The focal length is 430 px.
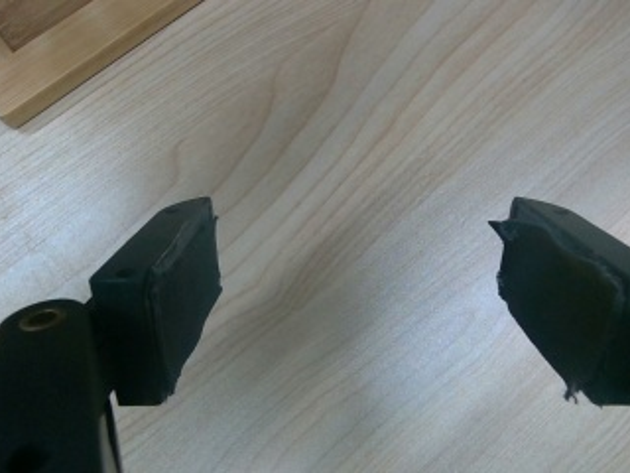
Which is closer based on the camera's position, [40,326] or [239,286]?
[40,326]

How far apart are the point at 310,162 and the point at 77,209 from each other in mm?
96

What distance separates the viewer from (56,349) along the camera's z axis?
0.07 meters

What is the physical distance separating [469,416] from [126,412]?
134 mm

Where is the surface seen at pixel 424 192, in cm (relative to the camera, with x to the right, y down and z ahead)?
(4.7, -1.9, 18.2)

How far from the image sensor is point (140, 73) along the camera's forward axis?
0.18 metres

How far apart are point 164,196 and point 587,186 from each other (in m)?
0.18

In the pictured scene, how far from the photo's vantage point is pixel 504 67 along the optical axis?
0.19m

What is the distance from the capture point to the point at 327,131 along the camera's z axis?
18.5 centimetres

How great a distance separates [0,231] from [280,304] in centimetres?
11.5

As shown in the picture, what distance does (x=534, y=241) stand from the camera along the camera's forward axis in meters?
0.09

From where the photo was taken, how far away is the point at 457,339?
0.17m

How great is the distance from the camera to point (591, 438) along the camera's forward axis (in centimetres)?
16.9

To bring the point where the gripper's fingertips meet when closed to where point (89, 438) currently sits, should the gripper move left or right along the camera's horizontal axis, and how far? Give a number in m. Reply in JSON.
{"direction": "left", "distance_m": 0.035}

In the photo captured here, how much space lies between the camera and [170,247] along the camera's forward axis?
0.08m

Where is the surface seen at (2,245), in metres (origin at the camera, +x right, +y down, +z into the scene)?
(-0.123, 0.003, 0.172)

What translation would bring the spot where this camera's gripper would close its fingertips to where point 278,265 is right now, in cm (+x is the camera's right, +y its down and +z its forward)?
(-2.3, 1.6, 6.8)

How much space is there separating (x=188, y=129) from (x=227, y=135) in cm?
1.7

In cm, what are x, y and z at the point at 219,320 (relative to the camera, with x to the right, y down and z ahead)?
(-3.8, 3.3, 17.1)

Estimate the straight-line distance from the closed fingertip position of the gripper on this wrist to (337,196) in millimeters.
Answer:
74

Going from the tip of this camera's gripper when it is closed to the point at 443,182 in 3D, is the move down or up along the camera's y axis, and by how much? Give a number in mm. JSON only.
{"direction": "up", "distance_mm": 19}

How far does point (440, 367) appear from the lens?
171 millimetres

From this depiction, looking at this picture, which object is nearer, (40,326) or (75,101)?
(40,326)

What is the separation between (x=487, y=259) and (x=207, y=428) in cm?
13.2

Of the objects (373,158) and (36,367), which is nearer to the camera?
(36,367)
